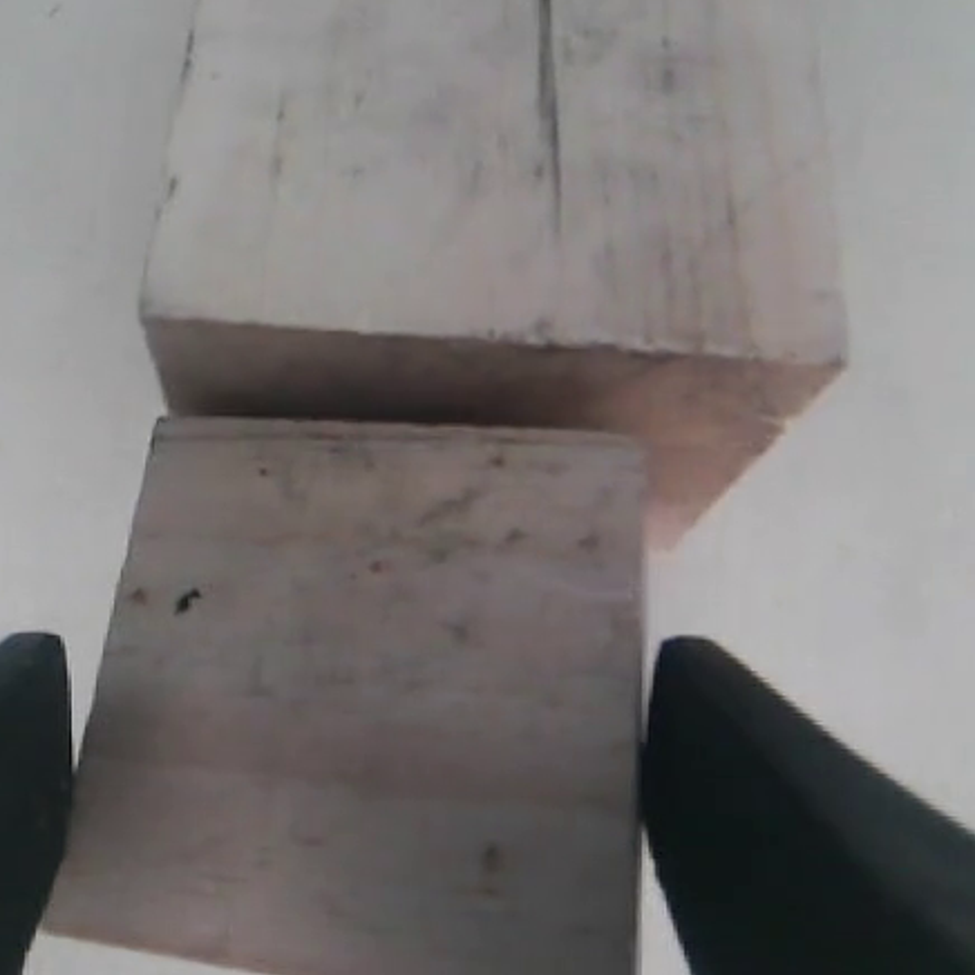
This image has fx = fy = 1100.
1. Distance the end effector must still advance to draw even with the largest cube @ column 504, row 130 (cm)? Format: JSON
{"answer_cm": 3.0}
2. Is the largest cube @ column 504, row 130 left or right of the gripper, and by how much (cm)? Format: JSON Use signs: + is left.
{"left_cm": -1.8}
